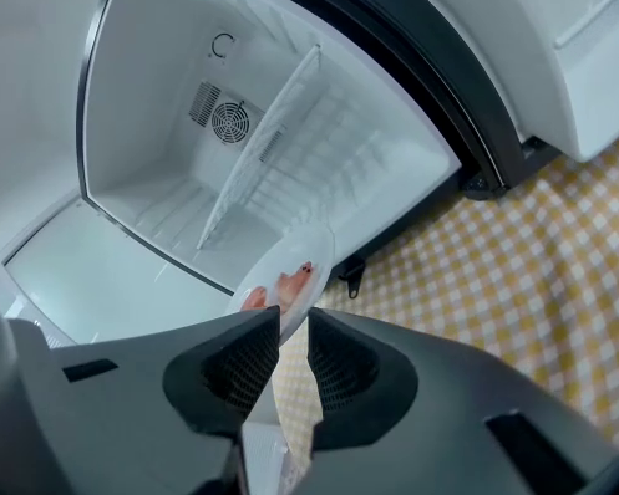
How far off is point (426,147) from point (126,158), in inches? 19.0 inches
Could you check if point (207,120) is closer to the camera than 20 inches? yep
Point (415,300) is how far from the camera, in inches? Roughly 7.6 inches.
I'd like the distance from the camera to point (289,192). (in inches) About 16.2 inches.
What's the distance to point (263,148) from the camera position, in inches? I'd estimate 13.5 inches.
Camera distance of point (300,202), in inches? The depth is 16.8 inches.
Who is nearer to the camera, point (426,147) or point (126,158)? That's point (426,147).
